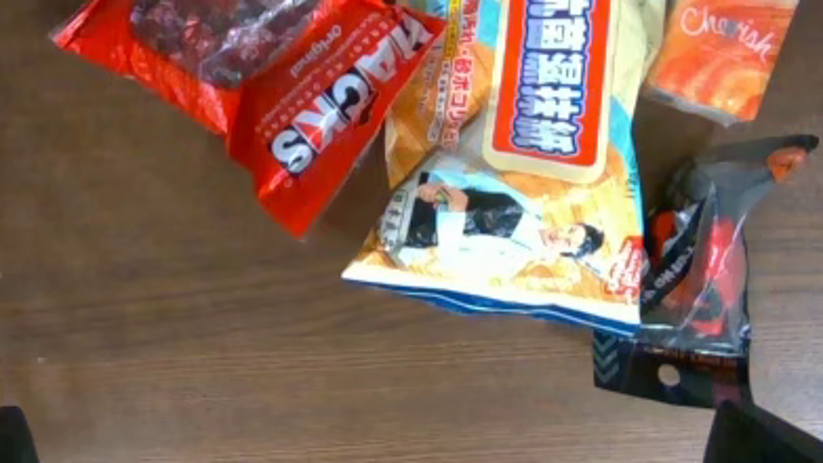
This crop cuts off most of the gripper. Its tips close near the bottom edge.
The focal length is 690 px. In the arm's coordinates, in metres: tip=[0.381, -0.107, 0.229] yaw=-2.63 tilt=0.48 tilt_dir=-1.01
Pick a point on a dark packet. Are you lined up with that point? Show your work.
Dark packet: pixel (676, 365)
Going straight down, the gripper lands at: (384, 289)
Gap right in the picture ≈ 0.136 m
Gap up in the picture ≈ -0.037 m
Picture right, in the arm's axes = (cos(yaw), sin(yaw)) = (cos(-2.63), sin(-2.63)) = (-0.872, -0.490)
Picture up, in the arm's axes = (-sin(yaw), cos(yaw)) = (0.490, -0.872)
Move = gap right · picture right + gap up · picture up = 0.136 · (-0.872, -0.490) + (-0.037) · (0.490, -0.872) = (-0.137, -0.034) m
New position = tip + move = (0.381, -0.107) + (-0.137, -0.034) = (0.244, -0.141) m
Distance to move = √((-0.137)² + (-0.034)²) = 0.141 m
Lined up (within 0.02 m)? 0.141 ≥ 0.02, so no
